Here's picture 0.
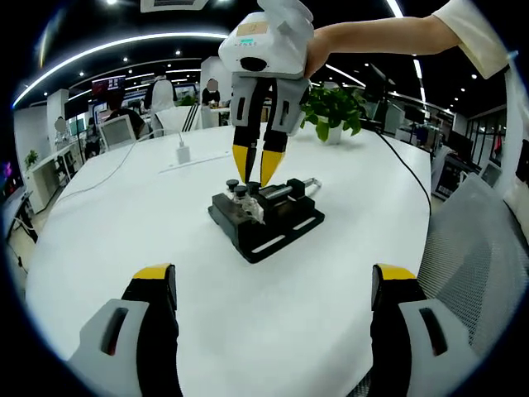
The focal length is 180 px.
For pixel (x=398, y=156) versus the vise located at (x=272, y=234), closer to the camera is the vise located at (x=272, y=234).
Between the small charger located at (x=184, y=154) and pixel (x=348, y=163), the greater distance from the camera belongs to pixel (x=348, y=163).
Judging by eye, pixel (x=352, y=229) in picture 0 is two hundred sixty millimetres from the camera.
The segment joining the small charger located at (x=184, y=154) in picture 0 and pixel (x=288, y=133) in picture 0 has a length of three hundred ninety-two millimetres.
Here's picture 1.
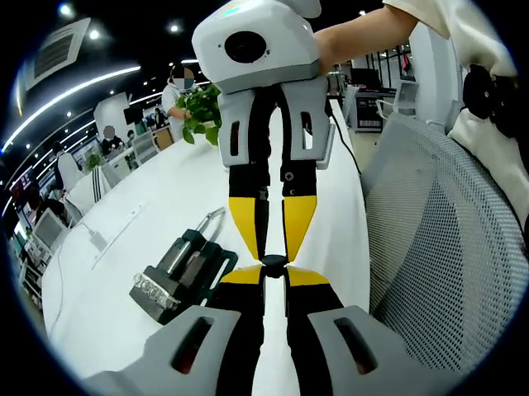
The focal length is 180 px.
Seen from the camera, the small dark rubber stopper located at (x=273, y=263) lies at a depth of one hundred sixteen millimetres.
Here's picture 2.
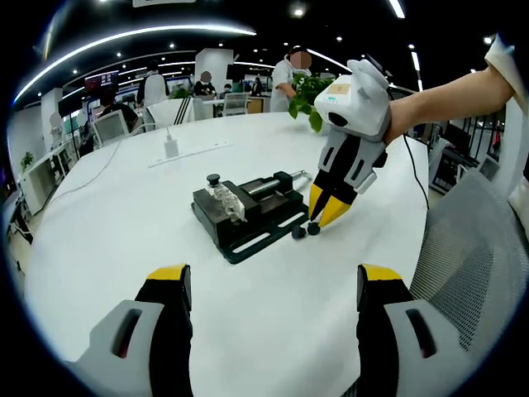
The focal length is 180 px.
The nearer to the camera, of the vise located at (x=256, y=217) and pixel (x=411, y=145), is the vise located at (x=256, y=217).
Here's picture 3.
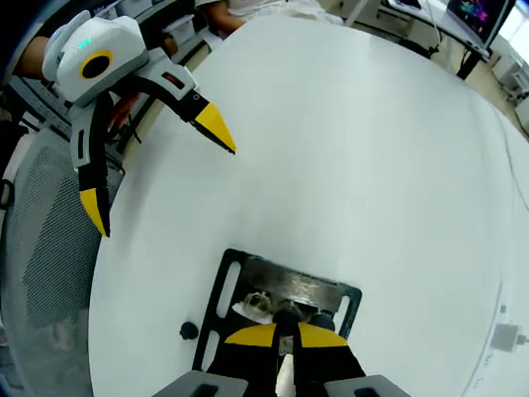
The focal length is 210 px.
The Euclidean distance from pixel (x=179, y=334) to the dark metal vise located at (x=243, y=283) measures one hundred millimetres.
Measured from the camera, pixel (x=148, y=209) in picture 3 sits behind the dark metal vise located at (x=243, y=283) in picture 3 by seventy-six millimetres.
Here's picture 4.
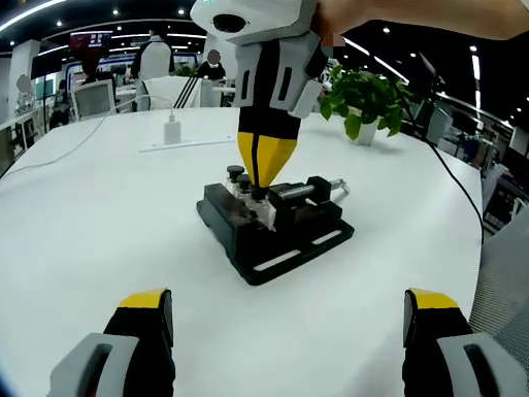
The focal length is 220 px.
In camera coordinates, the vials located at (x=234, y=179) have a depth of two hundred nineteen millimetres.
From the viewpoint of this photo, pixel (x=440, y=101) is three thousand seven hundred ninety-five millimetres away.
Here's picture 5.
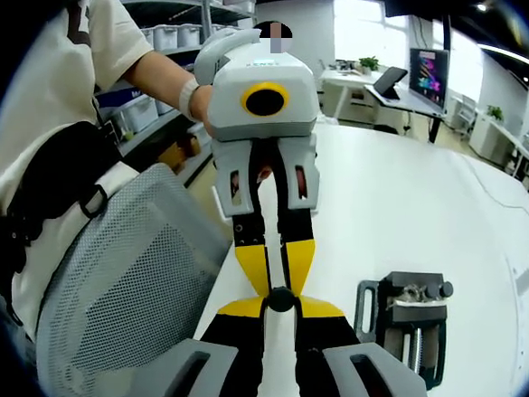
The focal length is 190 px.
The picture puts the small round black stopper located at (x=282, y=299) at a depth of one hundred thirteen millimetres.
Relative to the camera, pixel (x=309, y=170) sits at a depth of one hundred forty-one millimetres.
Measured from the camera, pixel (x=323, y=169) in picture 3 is two hundred fifteen millimetres away.
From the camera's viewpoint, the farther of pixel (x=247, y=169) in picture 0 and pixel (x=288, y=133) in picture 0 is pixel (x=247, y=169) in picture 0.
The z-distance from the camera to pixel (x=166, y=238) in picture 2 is two hundred five millimetres.
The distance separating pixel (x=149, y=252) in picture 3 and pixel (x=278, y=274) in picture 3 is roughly one hundred fifty-two millimetres.
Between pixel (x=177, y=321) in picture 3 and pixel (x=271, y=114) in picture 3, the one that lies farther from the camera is pixel (x=271, y=114) in picture 3.
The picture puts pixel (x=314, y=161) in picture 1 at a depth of one hundred four millimetres.
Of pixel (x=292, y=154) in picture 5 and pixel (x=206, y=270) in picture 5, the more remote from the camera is pixel (x=206, y=270) in picture 5.
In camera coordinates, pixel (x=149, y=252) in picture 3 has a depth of two hundred five millimetres.
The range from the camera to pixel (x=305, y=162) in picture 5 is one hundred forty-three millimetres.
